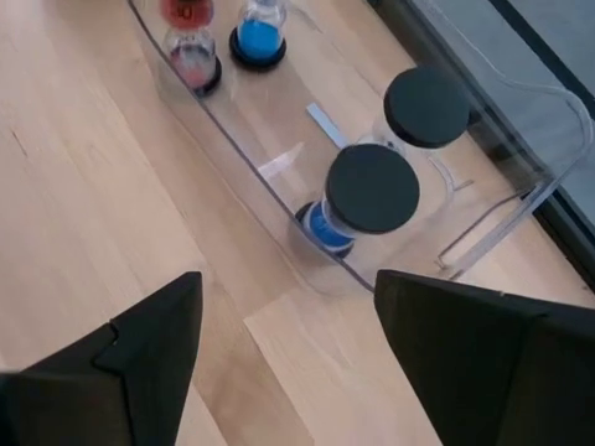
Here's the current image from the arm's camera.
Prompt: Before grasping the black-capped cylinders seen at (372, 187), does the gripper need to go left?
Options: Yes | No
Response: No

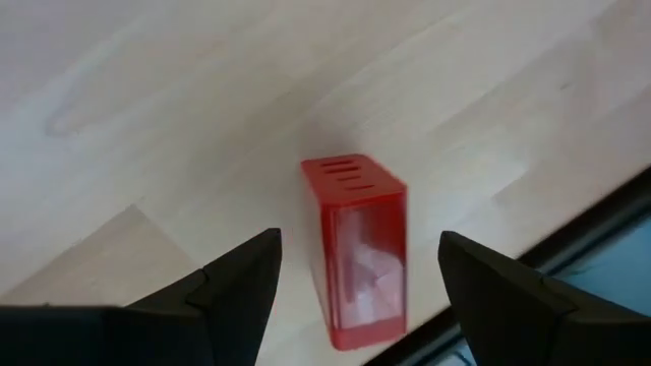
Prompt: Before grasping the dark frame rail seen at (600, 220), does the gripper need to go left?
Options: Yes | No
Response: No

